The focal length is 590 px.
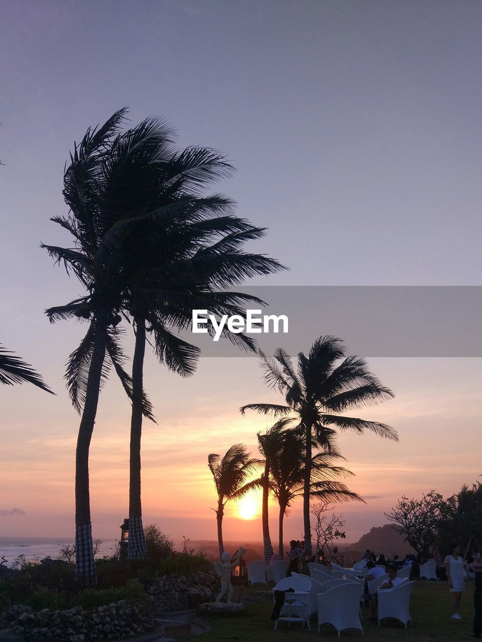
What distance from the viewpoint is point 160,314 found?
2035 cm

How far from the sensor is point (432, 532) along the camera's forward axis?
130 ft

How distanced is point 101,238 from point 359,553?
2678 inches

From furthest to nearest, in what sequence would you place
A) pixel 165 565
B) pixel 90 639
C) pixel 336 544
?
pixel 336 544
pixel 165 565
pixel 90 639

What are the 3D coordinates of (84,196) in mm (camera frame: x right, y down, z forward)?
(-4566, -3619, 17052)

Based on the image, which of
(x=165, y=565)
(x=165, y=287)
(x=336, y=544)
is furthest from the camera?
(x=336, y=544)

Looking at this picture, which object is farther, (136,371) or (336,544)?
(336,544)

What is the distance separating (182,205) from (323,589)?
10412 mm

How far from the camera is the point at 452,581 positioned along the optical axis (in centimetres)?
1306

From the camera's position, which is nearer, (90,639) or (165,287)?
(90,639)

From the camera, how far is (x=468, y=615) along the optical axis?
574 inches

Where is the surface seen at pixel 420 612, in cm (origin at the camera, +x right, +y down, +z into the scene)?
(464, 756, 1516)

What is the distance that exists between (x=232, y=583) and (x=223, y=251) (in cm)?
1004

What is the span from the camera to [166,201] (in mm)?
18441

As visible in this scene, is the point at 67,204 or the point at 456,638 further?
the point at 67,204

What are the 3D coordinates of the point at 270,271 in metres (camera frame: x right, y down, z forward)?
(0.96, -1.60, 18.95)

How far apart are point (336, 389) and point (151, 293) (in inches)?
732

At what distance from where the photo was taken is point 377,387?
33180 millimetres

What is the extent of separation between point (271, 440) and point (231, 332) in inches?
623

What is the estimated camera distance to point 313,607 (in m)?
13.0

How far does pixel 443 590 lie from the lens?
72.0ft

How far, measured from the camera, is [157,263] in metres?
18.6

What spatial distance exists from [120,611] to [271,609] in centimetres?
530
